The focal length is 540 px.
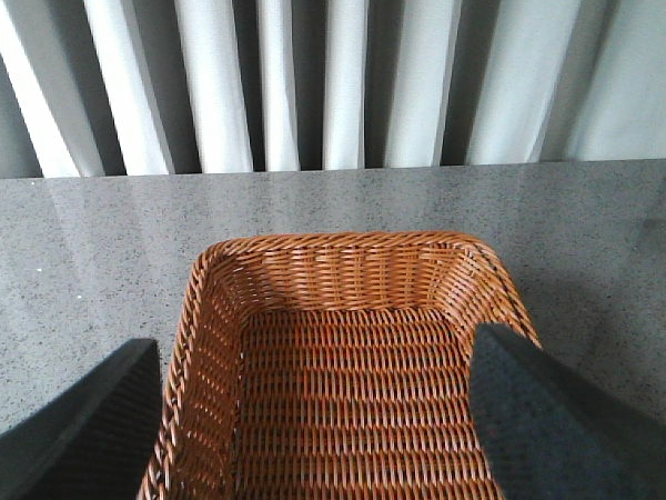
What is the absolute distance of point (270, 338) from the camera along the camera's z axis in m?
0.44

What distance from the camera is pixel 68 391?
8.6 centimetres

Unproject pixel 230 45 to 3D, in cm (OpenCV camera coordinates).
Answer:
(-10.8, -21.6, 56.6)

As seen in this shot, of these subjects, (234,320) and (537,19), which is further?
(537,19)

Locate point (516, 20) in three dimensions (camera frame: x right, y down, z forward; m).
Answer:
(0.191, -0.239, 0.563)

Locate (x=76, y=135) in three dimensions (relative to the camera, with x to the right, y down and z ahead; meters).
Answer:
(-0.292, -0.131, 0.616)

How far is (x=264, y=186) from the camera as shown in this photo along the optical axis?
0.64m

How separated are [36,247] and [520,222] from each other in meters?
0.50

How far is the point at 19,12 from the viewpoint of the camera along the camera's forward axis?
51.8cm

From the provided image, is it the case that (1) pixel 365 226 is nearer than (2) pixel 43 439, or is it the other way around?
(2) pixel 43 439

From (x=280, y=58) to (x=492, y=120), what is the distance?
0.26 m

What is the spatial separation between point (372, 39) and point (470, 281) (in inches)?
11.69

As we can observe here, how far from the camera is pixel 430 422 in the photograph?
0.39 meters

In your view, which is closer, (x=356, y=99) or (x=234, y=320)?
(x=234, y=320)

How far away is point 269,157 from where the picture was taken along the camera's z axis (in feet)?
2.15

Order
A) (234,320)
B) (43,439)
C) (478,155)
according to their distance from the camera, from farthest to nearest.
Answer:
1. (478,155)
2. (234,320)
3. (43,439)

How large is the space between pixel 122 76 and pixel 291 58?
180 mm

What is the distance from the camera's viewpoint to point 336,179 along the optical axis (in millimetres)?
648

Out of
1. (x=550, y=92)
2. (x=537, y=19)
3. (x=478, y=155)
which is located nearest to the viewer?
(x=537, y=19)

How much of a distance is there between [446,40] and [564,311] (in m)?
0.30

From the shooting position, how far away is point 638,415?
0.255ft

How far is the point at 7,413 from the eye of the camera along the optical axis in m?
0.40
